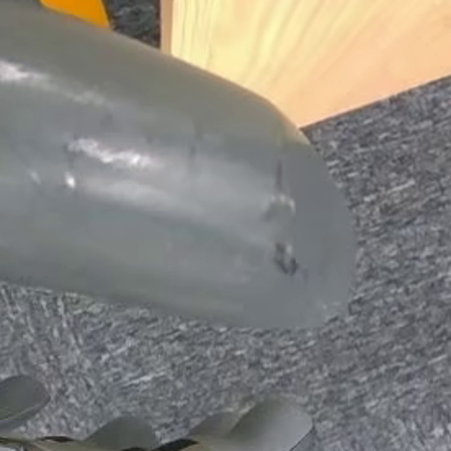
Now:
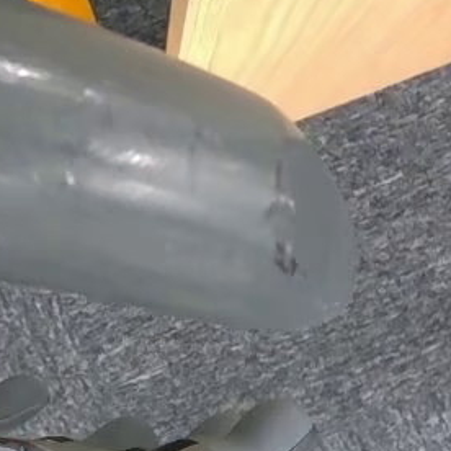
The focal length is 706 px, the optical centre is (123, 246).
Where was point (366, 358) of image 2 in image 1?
[371, 367]
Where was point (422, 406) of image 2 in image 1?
[427, 416]
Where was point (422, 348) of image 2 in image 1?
[429, 359]
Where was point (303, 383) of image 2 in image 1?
[306, 389]
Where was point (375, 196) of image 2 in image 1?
[385, 203]
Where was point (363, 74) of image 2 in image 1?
[374, 81]
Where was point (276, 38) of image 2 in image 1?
[273, 51]
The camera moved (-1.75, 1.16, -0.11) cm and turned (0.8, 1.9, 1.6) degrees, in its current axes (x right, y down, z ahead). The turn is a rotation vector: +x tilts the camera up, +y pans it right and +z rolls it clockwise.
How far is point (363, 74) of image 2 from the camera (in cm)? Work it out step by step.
Same point in image 1: (374, 81)
Lens distortion: small
Without the rotation = (374, 81) rotated by (-0.8, -1.9, -1.6) degrees = (343, 87)
Disparity in x = 343 - 363 = -20 px
Pixels from centre = 343 - 123 = 220 px
Depth = (focal length * move right - pixels from centre * move ahead) / disparity = (706 * (-1.75) - 220 * (-0.11)) / (-20) = (-1235.5 - (-24.2)) / (-20) = -1211.3 / (-20) = 60.6 cm
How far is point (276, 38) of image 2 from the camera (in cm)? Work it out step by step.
Same point in image 1: (273, 51)
Lens distortion: small
Without the rotation = (273, 51) rotated by (-0.8, -1.9, -1.6) degrees = (243, 59)
Disparity in x = 243 - 276 = -33 px
Pixels from centre = 243 - 123 = 120 px
Depth = (focal length * move right - pixels from centre * move ahead) / disparity = (706 * (-1.75) - 120 * (-0.11)) / (-33) = (-1235.5 - (-13.2)) / (-33) = -1222.3 / (-33) = 37.0 cm
